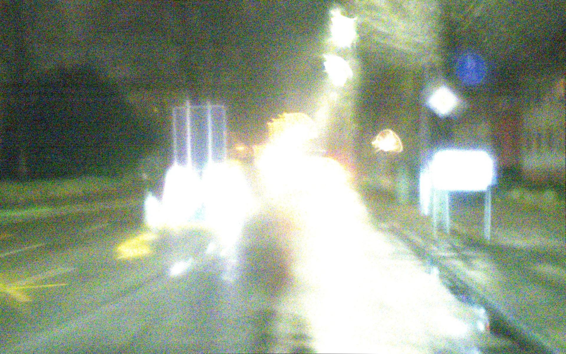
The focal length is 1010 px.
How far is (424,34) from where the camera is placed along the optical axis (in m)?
20.8

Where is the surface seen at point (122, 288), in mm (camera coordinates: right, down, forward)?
(-1966, 1414, 12485)

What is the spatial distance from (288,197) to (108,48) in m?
20.0

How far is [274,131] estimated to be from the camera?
2522 cm

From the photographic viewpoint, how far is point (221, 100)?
2532 centimetres

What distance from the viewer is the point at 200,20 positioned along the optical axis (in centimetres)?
4326

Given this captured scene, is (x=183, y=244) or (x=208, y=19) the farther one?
(x=208, y=19)

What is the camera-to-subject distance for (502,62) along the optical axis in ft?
62.1

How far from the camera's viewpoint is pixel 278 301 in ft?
38.3

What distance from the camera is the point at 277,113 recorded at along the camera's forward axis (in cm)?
2502

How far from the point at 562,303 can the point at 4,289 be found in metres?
6.46

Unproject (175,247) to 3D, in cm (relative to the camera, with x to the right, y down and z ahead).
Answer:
(-263, 182, 2519)

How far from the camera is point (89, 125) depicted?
56959 millimetres

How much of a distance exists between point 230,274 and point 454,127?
8241 millimetres

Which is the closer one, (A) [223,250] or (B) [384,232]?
(B) [384,232]

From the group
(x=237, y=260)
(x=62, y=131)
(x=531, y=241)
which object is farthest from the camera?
(x=62, y=131)

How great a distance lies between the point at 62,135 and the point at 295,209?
113 ft

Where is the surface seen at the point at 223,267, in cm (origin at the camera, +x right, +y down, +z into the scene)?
(-144, 232, 2502)

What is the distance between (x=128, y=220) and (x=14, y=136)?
30546 millimetres

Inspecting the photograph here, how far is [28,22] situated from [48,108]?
5368 millimetres

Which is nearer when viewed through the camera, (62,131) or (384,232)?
(384,232)

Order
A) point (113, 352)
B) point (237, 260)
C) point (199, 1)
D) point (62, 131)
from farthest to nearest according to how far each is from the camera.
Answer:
1. point (62, 131)
2. point (199, 1)
3. point (237, 260)
4. point (113, 352)

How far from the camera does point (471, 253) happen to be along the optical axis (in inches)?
659
